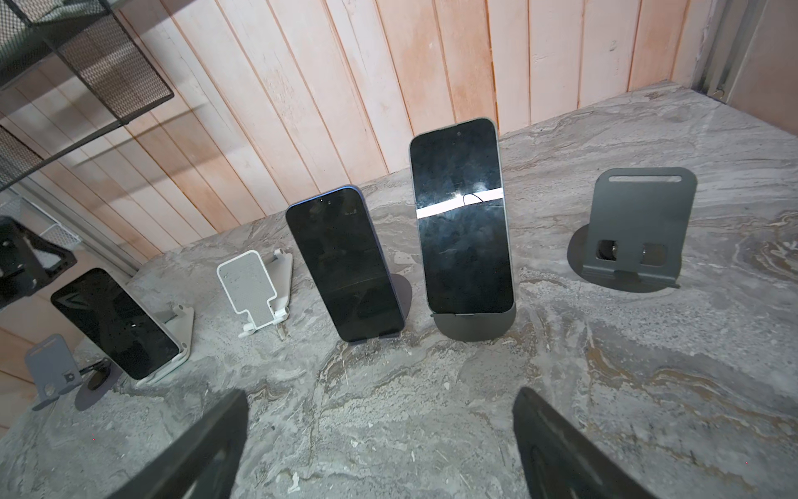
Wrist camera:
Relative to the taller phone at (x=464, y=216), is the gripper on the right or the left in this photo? left
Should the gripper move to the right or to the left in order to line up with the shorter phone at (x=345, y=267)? left
